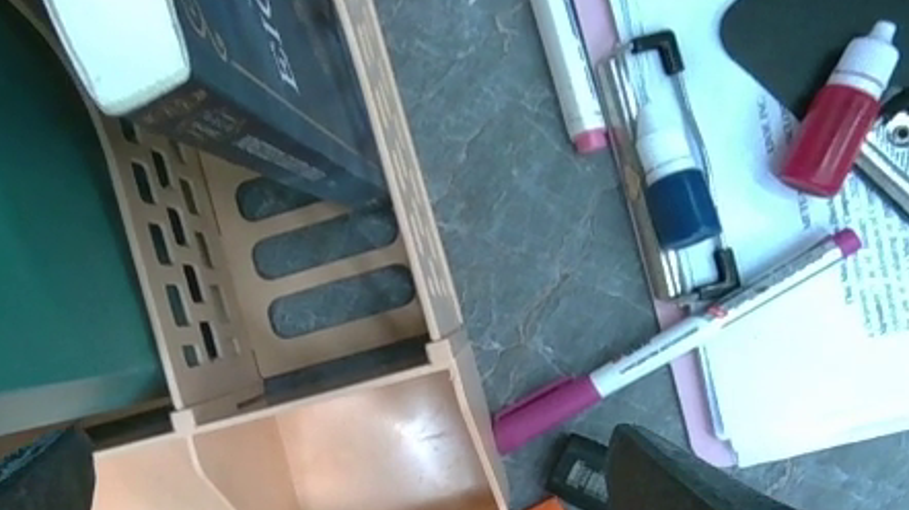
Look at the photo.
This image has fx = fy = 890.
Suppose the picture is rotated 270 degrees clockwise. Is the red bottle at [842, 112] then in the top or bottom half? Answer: top
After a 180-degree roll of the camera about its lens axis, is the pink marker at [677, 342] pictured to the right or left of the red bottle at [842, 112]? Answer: right
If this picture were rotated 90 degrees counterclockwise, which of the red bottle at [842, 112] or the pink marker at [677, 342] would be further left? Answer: the red bottle
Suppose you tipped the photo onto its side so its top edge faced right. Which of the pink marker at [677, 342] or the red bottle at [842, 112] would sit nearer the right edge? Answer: the red bottle
